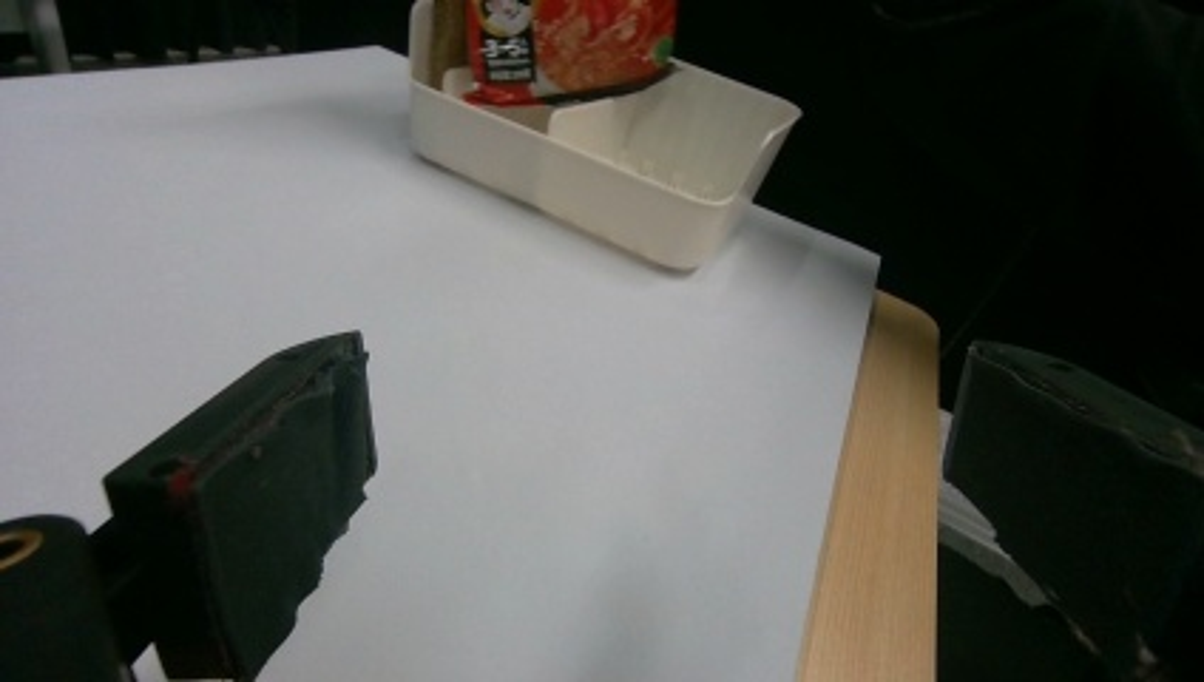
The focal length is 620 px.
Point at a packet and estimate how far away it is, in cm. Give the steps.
Position in the image: (557, 49)
Edge pixels: (469, 52), (671, 52)
Size in pixels = 671 - 469 = 202 px
Physical size ≈ 13.4 cm
Distance = focal length · physical size / size in pixels = 620 · 13.4 / 202 = 41.1 cm
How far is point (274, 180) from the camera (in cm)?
34.3
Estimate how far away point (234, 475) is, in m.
0.06
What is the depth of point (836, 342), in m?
0.36
